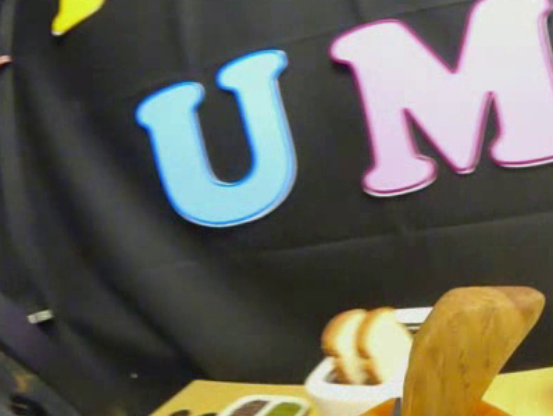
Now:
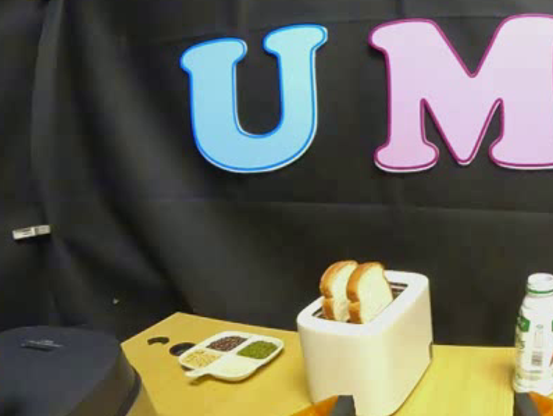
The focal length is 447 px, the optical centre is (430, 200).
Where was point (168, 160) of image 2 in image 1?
[149, 226]
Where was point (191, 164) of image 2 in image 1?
[172, 226]
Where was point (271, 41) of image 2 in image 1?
[227, 76]
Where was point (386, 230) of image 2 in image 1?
[395, 260]
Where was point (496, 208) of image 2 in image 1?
[512, 214]
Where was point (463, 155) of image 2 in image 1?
[462, 162]
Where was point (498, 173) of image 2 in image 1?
[505, 175]
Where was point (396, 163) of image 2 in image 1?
[389, 186]
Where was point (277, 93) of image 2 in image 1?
[245, 133]
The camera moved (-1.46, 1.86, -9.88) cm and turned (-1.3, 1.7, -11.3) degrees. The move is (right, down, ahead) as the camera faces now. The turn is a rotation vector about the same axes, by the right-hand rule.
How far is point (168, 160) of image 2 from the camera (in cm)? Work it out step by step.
In image 1: (149, 226)
Lens distortion: too large to triangulate
Estimated depth ≈ 86.2 cm
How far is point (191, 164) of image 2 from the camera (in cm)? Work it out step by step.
In image 1: (172, 226)
Lens distortion: too large to triangulate
Estimated depth ≈ 86.9 cm
